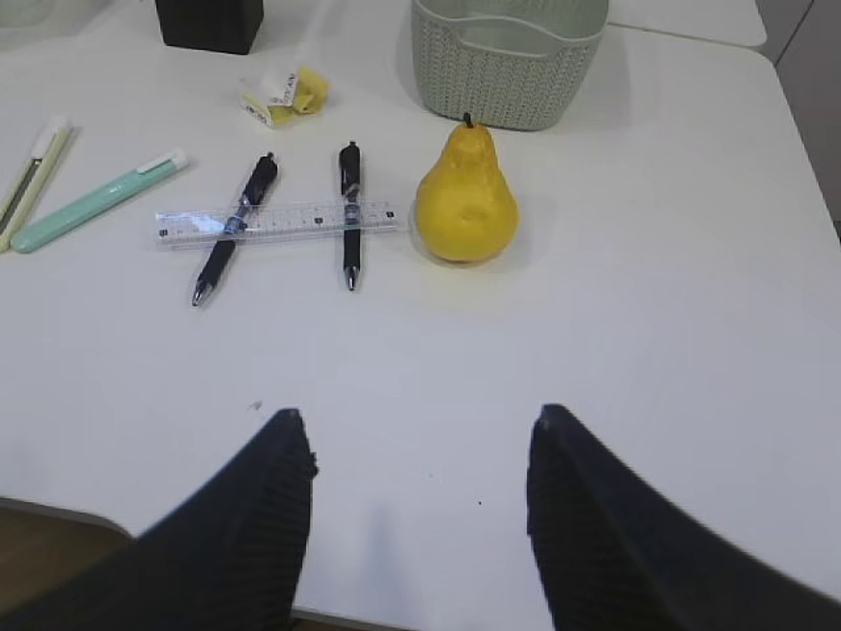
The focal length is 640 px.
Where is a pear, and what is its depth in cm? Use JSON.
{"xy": [465, 207], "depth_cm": 40.3}
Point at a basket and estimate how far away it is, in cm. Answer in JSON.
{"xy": [506, 62], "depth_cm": 48.4}
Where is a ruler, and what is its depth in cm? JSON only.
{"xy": [281, 222], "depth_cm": 43.8}
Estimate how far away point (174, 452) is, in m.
0.344
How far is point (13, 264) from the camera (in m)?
0.409
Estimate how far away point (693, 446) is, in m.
0.375
